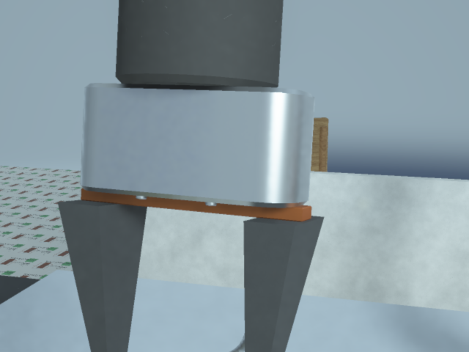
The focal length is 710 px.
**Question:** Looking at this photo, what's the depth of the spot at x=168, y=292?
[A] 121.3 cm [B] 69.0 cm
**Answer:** A

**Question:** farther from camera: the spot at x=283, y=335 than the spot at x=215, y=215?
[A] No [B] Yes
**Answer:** A

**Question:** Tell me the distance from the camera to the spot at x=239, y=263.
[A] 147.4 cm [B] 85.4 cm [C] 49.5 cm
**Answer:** A

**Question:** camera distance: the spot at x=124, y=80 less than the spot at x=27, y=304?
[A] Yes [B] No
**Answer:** A

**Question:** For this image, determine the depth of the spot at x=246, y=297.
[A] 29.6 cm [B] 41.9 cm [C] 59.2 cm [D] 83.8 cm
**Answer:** A

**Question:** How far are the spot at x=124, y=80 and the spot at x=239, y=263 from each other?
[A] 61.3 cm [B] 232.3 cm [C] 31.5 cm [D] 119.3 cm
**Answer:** D

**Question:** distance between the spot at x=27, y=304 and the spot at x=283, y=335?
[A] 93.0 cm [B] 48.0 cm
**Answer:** A

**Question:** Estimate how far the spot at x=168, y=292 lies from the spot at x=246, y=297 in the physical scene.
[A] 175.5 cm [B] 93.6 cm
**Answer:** B

